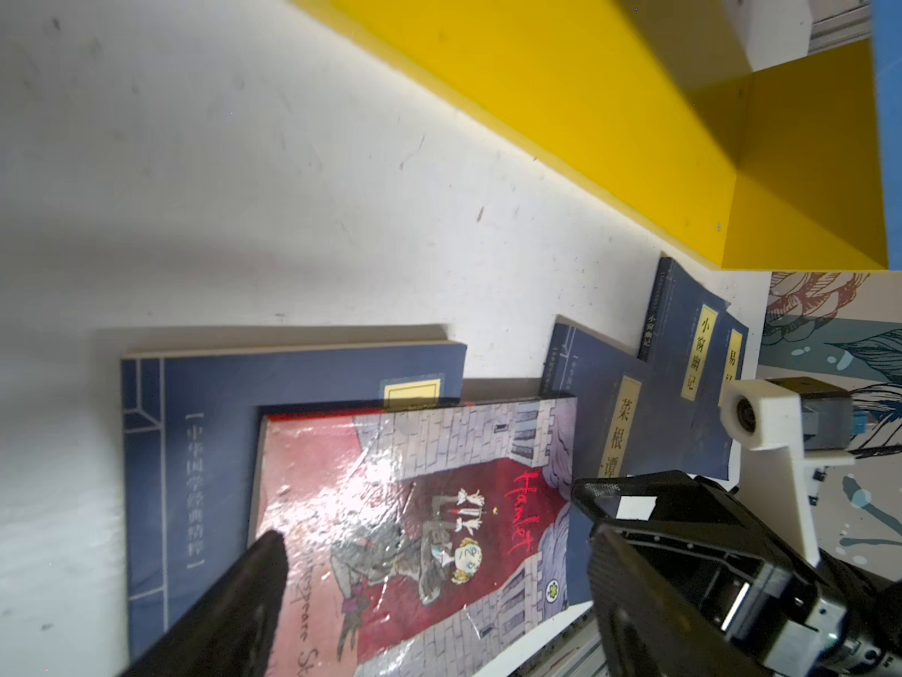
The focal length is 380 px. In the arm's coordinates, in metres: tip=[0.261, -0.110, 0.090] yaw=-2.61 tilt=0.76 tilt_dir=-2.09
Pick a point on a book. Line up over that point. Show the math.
Book: pixel (418, 506)
Spot straight below the gripper: (324, 459)
Offset right in the picture ≈ 0.044 m
Offset up in the picture ≈ -0.034 m
Picture right, in the arm's axes = (cos(yaw), sin(yaw)) = (cos(-2.61), sin(-2.61)) = (-0.862, -0.507)
Picture up, in the arm's axes = (-sin(yaw), cos(yaw)) = (0.507, -0.862)
Move = offset right · picture right + offset up · picture up = 0.044 · (-0.862, -0.507) + (-0.034) · (0.507, -0.862) = (-0.055, 0.007) m
Goal = tip + move = (0.261, -0.110) + (-0.055, 0.007) = (0.206, -0.103) m
Length of the move = √((-0.055)² + 0.007²) = 0.055 m
Lined up already (within 0.02 m)? 0.055 ≥ 0.02, so no
